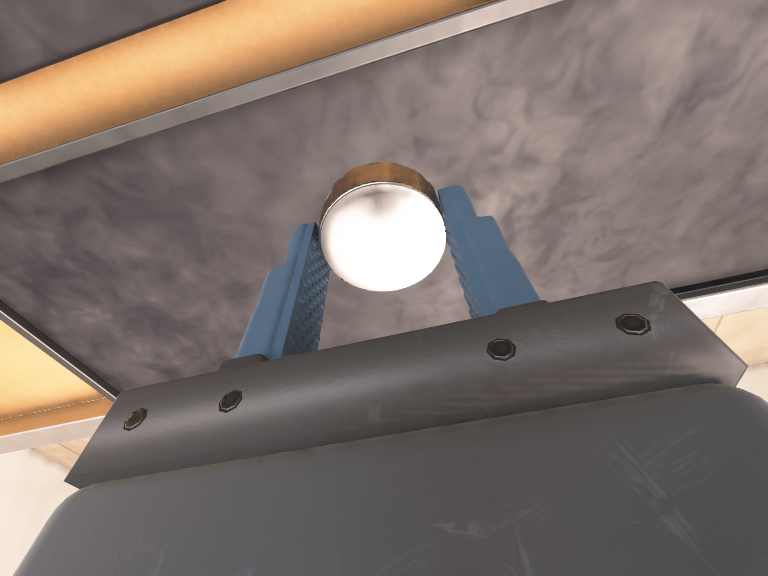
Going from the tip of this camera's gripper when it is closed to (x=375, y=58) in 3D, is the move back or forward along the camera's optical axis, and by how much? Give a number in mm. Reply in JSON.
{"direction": "forward", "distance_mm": 84}

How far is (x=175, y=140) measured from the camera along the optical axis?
27.2 cm

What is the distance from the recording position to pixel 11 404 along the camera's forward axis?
50.4cm

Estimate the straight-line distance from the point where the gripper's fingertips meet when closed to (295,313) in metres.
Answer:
0.06

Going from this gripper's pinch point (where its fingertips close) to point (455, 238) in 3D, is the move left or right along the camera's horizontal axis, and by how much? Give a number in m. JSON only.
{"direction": "right", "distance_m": 0.024}

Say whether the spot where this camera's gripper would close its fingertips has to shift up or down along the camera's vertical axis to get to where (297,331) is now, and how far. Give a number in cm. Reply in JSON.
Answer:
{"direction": "down", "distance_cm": 3.9}

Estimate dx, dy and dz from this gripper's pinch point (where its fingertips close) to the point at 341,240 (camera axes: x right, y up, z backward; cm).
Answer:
(-1.6, -0.7, 0.9)

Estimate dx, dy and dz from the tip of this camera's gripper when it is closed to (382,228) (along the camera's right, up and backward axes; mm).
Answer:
(1, -3, 12)

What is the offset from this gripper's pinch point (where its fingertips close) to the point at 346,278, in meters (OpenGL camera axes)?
(-0.015, -0.022, -0.003)

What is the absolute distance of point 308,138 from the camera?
0.900 feet

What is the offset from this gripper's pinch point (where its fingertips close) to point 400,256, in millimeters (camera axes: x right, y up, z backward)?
(8, -13, 4)

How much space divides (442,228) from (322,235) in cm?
4.7

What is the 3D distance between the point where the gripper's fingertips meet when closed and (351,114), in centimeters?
15.6

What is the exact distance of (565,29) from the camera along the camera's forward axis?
236mm

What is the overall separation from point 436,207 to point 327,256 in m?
0.05

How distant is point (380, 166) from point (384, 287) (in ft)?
0.17

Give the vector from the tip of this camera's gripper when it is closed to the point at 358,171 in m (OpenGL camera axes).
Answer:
(-0.009, 0.019, 0.013)

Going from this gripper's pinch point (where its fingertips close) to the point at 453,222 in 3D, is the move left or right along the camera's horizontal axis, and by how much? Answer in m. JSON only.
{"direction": "right", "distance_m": 0.025}

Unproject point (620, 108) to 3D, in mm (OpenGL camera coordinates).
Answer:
(180, 137, -268)

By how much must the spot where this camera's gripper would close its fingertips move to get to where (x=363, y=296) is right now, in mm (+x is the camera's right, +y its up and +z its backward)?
(-21, -36, -228)
